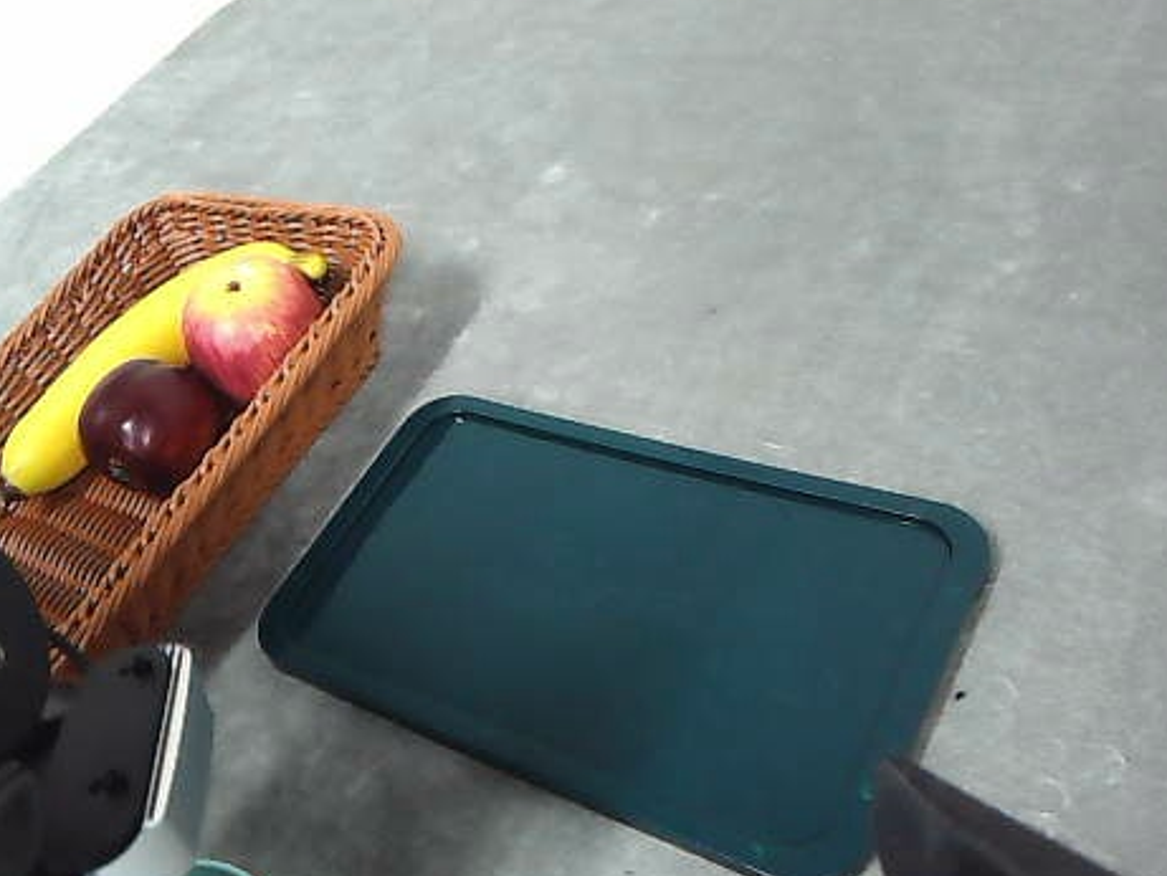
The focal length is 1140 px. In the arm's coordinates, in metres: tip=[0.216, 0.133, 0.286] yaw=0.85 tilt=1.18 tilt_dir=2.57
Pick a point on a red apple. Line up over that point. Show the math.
Red apple: pixel (249, 312)
Spot straight below the gripper: below the image
Offset right in the image ≈ -0.160 m
Offset up in the image ≈ 0.382 m
Image right, in the arm's axes = (cos(yaw), sin(yaw)) = (cos(0.85), sin(0.85)) = (0.660, 0.751)
Image up, in the arm's axes = (-sin(yaw), cos(yaw)) = (-0.751, 0.660)
Move = offset right * image right + offset up * image up = -0.160 * (0.660, 0.751) + 0.382 * (-0.751, 0.660) = (-0.392, 0.132) m
Target = tip + move = (0.216, 0.133) + (-0.392, 0.132) = (-0.176, 0.265) m
Distance to move = sqrt((-0.392)^2 + 0.132^2) = 0.414 m
Already lined up (within 0.02 m)? 0.414 >= 0.02, so no
